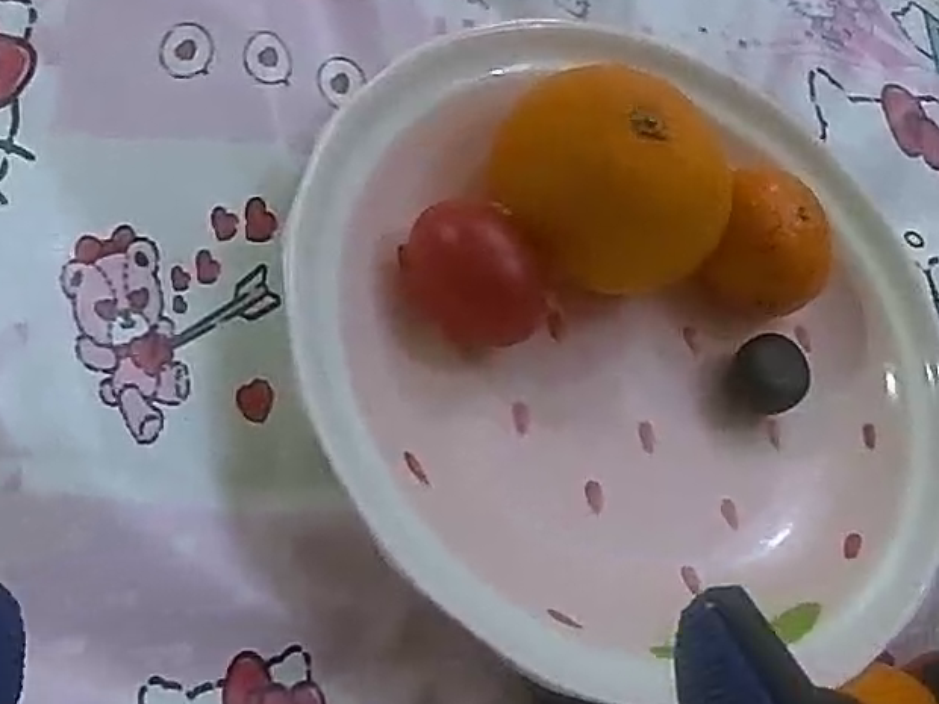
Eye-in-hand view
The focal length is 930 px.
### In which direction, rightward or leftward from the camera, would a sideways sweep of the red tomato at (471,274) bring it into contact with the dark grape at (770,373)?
rightward

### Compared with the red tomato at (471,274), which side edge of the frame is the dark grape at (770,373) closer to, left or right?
right

